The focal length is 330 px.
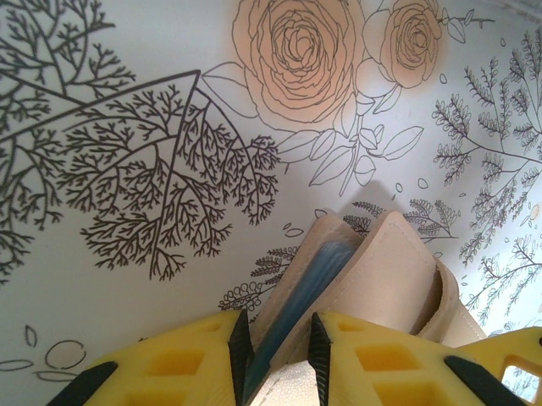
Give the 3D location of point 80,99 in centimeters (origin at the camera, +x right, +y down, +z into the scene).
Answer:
(-3.6, -2.0, 6.1)

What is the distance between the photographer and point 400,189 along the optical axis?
116 mm

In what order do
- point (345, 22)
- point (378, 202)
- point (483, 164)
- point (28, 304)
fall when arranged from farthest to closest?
1. point (483, 164)
2. point (378, 202)
3. point (345, 22)
4. point (28, 304)

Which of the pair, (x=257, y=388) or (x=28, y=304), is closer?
(x=28, y=304)

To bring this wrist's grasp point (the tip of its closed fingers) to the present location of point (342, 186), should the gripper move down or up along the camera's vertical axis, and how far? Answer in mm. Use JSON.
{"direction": "up", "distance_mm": 40}

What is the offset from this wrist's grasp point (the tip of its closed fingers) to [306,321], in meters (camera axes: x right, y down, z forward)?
(0.007, -0.001, -0.002)

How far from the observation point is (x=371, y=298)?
98 millimetres

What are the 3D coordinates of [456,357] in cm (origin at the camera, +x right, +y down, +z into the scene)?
(3.5, 2.9, 6.2)

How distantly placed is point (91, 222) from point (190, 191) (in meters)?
0.021

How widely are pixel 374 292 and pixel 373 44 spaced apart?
0.072 meters

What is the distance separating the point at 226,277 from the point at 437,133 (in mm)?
90

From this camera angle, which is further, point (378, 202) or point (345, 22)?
point (378, 202)

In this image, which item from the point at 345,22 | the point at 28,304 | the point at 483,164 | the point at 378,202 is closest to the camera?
the point at 28,304

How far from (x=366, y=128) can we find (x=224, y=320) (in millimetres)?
68

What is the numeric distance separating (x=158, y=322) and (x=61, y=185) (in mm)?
39

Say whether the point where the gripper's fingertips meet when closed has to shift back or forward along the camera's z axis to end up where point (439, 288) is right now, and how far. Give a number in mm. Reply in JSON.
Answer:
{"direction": "forward", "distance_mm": 19}

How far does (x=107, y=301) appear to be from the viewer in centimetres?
7.3

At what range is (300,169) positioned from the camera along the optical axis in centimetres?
9.1

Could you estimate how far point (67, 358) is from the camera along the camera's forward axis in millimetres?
71

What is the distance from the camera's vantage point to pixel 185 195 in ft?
0.251

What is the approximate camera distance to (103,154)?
0.066 m

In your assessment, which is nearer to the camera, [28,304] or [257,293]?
[28,304]

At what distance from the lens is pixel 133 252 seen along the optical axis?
0.073 meters

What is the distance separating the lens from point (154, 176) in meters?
0.072

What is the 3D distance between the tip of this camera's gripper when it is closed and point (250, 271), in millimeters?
18

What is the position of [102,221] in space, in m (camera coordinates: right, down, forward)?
(-0.036, 0.004, 0.068)

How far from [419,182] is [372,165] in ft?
0.089
